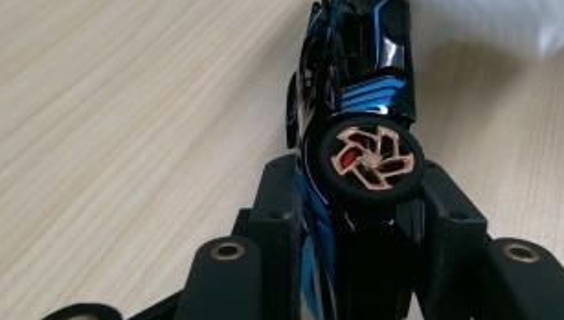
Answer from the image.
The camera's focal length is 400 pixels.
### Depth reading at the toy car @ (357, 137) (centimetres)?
8.0 cm

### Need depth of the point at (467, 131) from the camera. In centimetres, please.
16.3 cm

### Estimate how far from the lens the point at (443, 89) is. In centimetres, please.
17.9 cm

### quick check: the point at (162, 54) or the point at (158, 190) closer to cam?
the point at (158, 190)

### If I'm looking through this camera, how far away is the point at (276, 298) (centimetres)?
7.6 cm

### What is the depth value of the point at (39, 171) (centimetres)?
17.5 cm

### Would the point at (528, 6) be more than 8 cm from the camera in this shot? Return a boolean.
true

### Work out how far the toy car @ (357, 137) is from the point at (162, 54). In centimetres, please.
16.4 cm

